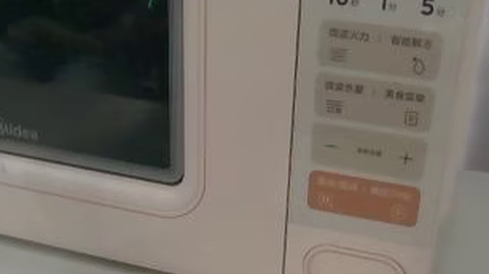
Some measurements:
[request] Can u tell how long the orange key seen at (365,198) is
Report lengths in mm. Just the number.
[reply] 58
